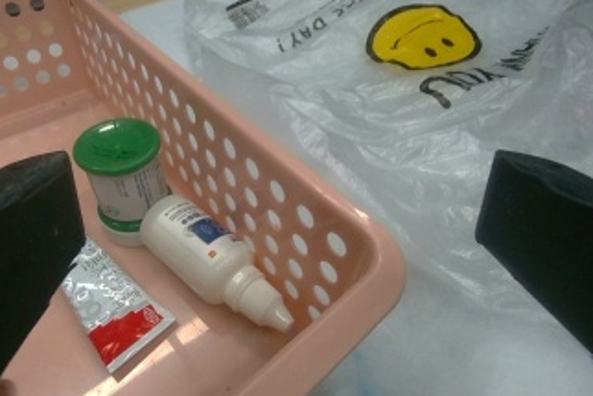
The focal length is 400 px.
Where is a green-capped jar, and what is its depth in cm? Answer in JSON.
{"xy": [120, 177], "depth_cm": 17.7}
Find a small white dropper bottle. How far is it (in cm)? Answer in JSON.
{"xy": [210, 255], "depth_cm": 17.1}
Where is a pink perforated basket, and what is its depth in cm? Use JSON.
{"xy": [302, 236], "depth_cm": 14.5}
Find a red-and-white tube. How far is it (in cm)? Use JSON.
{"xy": [113, 302], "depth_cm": 17.9}
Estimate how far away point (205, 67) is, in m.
0.34
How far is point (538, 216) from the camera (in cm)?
6.8
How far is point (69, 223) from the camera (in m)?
0.08
